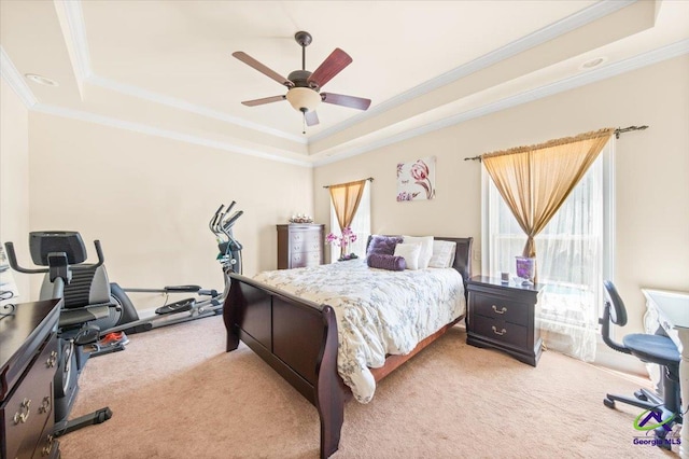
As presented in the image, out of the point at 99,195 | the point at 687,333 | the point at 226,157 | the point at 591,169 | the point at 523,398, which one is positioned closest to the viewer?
the point at 687,333

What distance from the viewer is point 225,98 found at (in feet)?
11.8

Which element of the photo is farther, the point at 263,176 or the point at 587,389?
the point at 263,176

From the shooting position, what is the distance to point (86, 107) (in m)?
3.19

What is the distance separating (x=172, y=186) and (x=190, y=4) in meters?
2.60

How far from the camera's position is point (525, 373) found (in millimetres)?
2336

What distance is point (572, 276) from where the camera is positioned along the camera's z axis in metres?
2.66

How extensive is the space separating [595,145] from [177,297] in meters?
5.58

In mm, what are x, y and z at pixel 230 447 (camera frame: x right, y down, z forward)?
(-703, 1350, 1599)

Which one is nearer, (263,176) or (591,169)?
(591,169)

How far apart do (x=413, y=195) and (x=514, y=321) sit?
212 centimetres

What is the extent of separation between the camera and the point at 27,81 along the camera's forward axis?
2.59 m

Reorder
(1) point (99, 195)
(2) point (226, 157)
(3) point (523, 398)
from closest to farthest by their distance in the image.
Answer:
(3) point (523, 398) → (1) point (99, 195) → (2) point (226, 157)

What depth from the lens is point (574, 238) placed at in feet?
8.71

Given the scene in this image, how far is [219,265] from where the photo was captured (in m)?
4.42

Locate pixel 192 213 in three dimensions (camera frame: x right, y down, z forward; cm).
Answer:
(-245, -25, 415)

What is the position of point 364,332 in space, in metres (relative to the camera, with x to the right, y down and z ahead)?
(0.14, 0.70, 1.76)

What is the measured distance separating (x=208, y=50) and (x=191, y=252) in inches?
113

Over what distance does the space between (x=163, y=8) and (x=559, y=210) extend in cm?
416

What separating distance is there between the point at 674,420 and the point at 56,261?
4252 mm

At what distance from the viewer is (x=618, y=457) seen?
1.50 m

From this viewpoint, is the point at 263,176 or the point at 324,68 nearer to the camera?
the point at 324,68

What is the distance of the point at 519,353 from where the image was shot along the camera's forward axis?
2537mm
